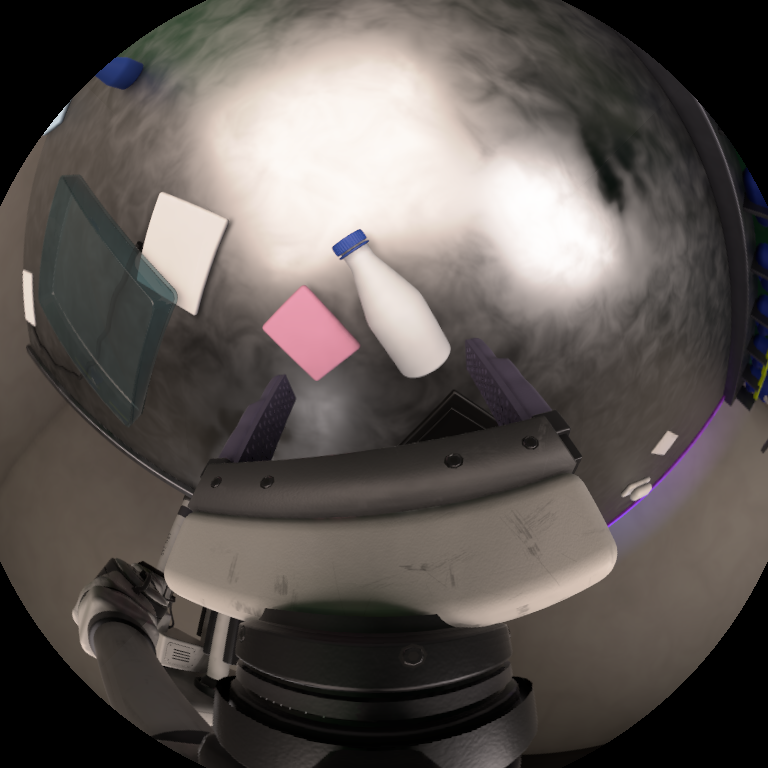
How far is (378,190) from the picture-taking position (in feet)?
0.62

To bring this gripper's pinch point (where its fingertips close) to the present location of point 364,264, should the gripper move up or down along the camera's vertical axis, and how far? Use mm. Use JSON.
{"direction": "up", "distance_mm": 89}

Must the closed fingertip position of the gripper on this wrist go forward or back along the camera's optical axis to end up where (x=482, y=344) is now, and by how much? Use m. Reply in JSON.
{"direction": "back", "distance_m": 0.021}

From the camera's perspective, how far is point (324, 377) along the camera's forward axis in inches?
11.53

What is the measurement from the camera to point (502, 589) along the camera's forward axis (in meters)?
0.03

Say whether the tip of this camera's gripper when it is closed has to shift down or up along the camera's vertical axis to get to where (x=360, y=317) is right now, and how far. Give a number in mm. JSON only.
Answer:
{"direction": "up", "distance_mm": 60}

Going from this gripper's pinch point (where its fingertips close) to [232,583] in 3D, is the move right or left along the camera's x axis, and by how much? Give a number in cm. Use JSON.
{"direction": "left", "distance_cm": 2.7}

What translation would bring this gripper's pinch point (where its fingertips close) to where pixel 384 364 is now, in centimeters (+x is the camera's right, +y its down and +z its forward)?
(0.6, -1.4, 13.3)

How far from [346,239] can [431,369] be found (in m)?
0.13

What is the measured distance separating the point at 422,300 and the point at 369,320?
4.9 cm

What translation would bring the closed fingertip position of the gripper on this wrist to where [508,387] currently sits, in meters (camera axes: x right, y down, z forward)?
(0.057, 0.010, -0.055)

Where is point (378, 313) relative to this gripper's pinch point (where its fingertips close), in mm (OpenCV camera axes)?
(1, -49, 51)

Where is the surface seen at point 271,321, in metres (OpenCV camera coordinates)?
(-0.118, -0.066, 0.245)

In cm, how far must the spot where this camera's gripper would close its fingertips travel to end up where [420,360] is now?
8.0

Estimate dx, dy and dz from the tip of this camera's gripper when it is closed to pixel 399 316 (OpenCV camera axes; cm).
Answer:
(1.8, -4.6, 4.8)

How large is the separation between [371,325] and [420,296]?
0.05 metres

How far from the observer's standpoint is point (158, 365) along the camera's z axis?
27.3 centimetres

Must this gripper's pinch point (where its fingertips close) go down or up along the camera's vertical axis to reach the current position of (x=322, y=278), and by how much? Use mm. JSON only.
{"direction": "up", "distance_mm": 96}

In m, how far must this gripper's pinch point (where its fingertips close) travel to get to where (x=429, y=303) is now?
0.13

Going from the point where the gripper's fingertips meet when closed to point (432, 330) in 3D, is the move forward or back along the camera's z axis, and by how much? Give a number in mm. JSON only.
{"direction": "forward", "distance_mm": 63}
